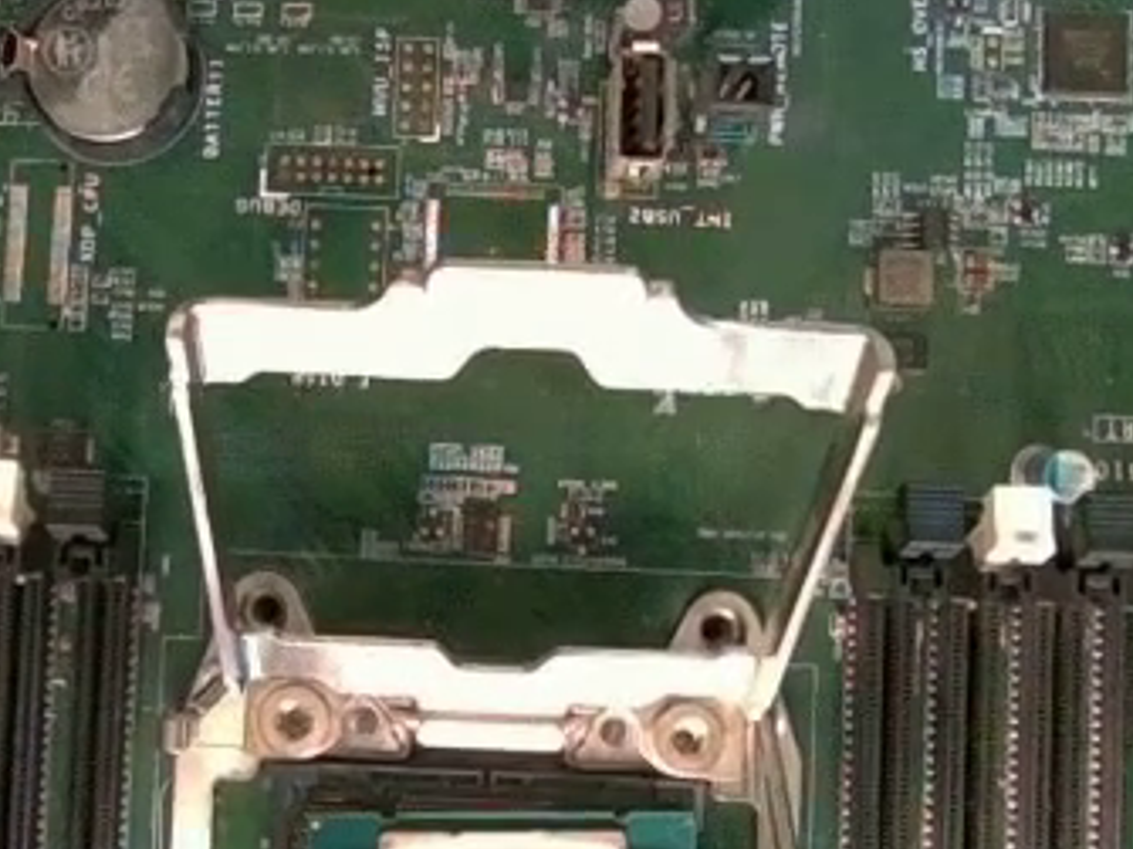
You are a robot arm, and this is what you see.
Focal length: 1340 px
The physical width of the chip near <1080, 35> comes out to 11 mm.
